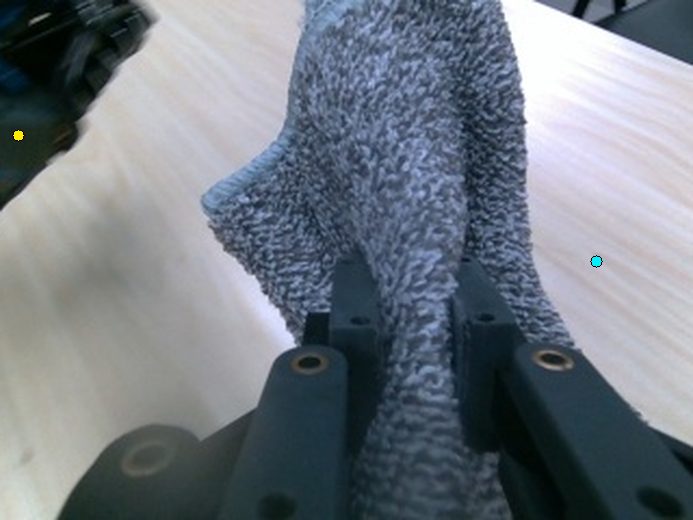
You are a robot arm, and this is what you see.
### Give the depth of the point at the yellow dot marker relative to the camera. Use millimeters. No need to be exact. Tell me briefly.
It's roughly 138 millimetres from the lens.

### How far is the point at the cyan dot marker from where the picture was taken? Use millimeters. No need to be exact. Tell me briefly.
The depth is 238 millimetres.

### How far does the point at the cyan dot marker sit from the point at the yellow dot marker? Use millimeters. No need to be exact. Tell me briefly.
Just about 248 millimetres.

